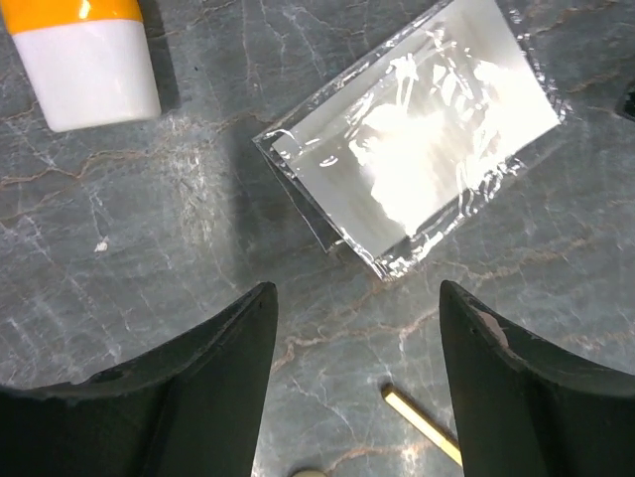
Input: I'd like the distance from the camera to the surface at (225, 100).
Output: The surface at (225, 100) appears at a camera distance of 0.151 m.
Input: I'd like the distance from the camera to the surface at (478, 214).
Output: The surface at (478, 214) appears at a camera distance of 0.168 m.
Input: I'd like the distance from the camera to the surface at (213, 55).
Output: The surface at (213, 55) appears at a camera distance of 0.146 m.
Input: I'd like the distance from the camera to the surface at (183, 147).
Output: The surface at (183, 147) appears at a camera distance of 0.154 m.
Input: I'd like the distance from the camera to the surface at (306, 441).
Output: The surface at (306, 441) appears at a camera distance of 0.195 m.
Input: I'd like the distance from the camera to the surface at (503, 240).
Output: The surface at (503, 240) appears at a camera distance of 0.172 m.
